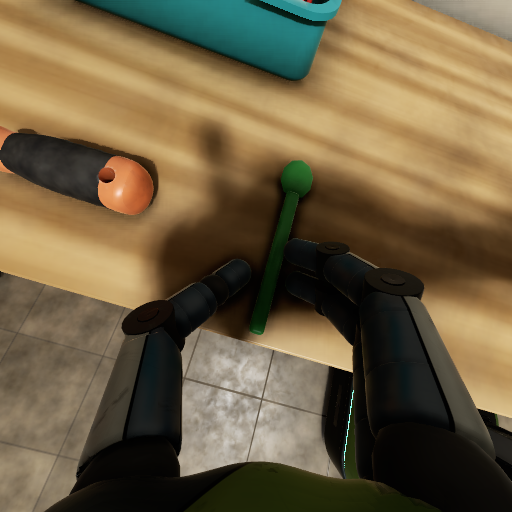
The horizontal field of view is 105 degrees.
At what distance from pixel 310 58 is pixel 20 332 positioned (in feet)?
3.983

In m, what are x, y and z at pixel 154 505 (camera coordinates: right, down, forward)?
(-0.015, 0.036, 0.028)

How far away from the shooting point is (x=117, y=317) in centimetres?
81.1

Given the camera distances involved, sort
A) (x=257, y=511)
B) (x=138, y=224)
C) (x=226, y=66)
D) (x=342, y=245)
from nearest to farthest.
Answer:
(x=257, y=511) → (x=342, y=245) → (x=138, y=224) → (x=226, y=66)

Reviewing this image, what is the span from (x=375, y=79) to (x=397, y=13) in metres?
0.120

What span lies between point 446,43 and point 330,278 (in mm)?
351

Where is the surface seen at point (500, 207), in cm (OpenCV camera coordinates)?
(22.8, -4.5, 18.2)

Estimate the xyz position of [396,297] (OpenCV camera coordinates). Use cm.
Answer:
(4.4, 1.3, 6.1)

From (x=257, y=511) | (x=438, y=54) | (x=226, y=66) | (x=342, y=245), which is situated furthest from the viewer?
(x=438, y=54)

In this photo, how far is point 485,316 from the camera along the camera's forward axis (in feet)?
0.505

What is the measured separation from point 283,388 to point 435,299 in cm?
86.2

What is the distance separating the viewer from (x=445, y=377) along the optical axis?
0.128ft

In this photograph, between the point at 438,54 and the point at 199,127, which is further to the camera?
the point at 438,54

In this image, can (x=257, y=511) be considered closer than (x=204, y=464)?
Yes

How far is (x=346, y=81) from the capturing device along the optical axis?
19.4cm

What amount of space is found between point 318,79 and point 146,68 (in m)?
0.155

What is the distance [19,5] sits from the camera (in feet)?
0.535

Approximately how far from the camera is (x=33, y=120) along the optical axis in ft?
0.466

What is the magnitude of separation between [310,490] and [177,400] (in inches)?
1.72

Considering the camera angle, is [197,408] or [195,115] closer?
[195,115]

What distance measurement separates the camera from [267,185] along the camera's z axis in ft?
0.509

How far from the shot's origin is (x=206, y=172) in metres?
0.151

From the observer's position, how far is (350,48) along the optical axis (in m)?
0.206
